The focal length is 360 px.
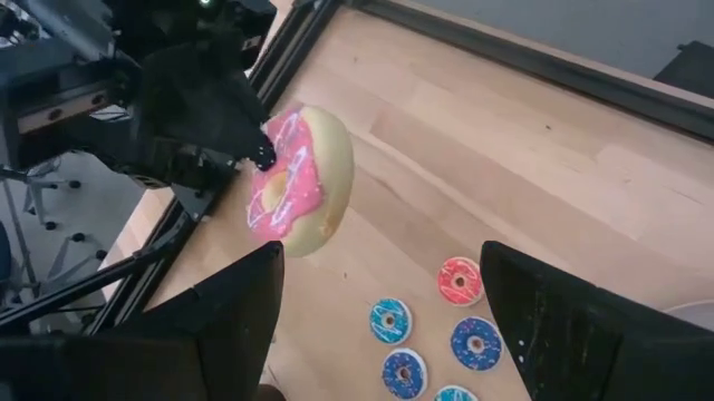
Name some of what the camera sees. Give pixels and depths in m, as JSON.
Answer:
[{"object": "pink donut", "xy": [296, 177], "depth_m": 0.167}]

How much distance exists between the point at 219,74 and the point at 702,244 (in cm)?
38.6

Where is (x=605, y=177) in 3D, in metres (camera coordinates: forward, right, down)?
(0.336, 0.235, -0.021)

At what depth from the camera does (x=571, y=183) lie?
0.35 meters

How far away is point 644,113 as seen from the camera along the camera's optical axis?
325 millimetres

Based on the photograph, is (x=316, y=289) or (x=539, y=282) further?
(x=316, y=289)

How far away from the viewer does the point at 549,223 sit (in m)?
0.35

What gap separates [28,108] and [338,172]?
0.13 m

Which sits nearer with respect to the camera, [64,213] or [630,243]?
[630,243]

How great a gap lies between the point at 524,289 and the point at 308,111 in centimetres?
13.0

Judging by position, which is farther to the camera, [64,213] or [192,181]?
[64,213]

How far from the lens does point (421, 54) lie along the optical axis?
0.47 metres

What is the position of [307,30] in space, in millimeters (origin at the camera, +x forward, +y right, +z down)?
(581, -78, -275)

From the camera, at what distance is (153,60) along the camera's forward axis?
17.3 cm

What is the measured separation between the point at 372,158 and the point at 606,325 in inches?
16.66

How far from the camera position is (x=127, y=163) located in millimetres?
476

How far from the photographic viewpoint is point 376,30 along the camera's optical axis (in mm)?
523

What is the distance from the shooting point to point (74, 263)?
8.884 feet
